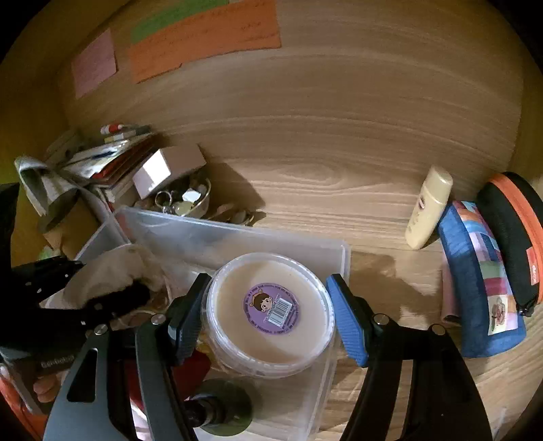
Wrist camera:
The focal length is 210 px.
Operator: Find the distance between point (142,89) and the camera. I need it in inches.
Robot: Looks like 8.0in.
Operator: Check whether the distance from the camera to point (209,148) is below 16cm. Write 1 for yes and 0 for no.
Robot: 0
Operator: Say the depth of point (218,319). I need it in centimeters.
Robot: 8.9cm, roughly.
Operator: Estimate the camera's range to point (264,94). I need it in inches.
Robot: Around 7.5in.
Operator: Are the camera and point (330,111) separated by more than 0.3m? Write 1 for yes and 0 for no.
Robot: 0
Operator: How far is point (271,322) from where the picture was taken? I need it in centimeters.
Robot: About 10.0cm from the camera.
